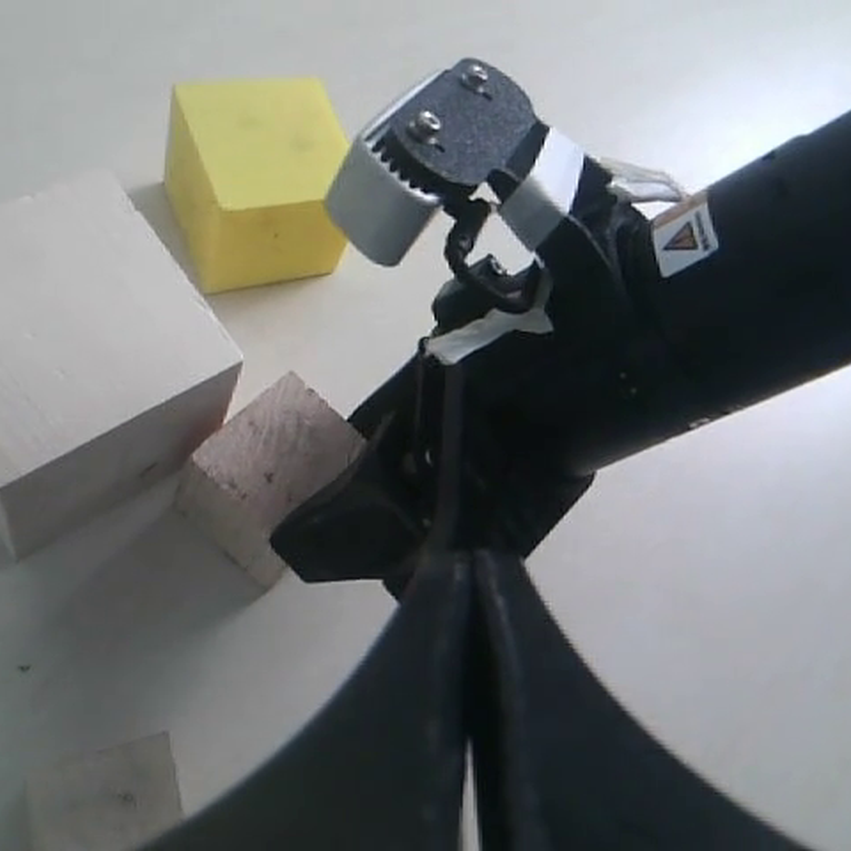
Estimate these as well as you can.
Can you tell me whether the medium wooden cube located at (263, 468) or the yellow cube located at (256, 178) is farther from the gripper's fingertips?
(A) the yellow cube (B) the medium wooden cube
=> (A) the yellow cube
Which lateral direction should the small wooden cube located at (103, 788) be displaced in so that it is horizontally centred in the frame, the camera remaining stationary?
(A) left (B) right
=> (B) right
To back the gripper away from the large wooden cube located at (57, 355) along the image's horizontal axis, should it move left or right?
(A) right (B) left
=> (A) right
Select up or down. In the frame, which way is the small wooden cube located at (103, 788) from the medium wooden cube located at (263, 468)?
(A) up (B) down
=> (B) down
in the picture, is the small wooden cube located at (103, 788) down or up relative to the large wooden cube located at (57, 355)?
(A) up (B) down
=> (B) down
